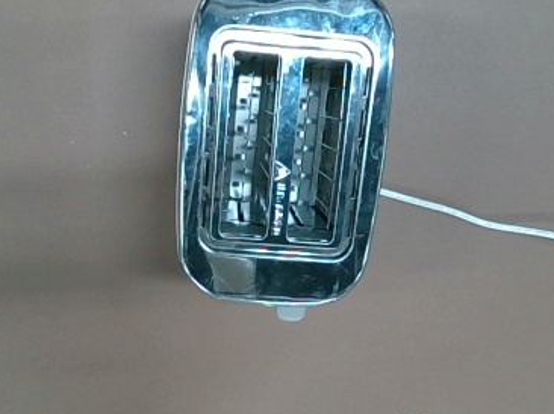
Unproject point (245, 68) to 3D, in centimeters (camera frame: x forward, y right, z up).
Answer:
(46.8, -2.5, 11.0)

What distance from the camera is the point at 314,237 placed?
46.4 cm

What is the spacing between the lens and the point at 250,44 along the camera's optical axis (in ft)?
1.365

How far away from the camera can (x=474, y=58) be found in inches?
24.07

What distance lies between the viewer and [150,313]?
2.080 ft

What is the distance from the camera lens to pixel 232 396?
2.167ft

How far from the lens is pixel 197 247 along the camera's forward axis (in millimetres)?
444

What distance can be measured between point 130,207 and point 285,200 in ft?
0.752

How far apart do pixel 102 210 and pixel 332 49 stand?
0.312 metres

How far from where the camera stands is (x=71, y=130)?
0.590m

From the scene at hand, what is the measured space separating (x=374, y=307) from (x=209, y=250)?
276 millimetres

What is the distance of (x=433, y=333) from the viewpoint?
26.23 inches

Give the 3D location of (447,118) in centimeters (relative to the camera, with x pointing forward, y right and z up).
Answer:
(62.1, 17.8, 9.3)

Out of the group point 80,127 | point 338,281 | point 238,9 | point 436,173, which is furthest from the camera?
point 436,173

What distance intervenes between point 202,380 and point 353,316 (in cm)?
18.4

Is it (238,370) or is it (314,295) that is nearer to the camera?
(314,295)

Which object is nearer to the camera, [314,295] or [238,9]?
[238,9]
